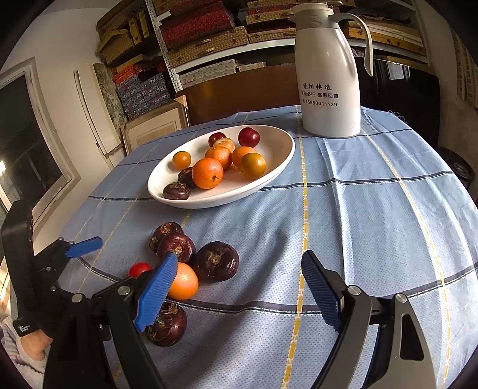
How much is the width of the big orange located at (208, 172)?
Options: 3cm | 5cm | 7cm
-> 5cm
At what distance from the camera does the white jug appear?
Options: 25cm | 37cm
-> 25cm
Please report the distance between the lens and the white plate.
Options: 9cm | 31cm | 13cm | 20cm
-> 31cm
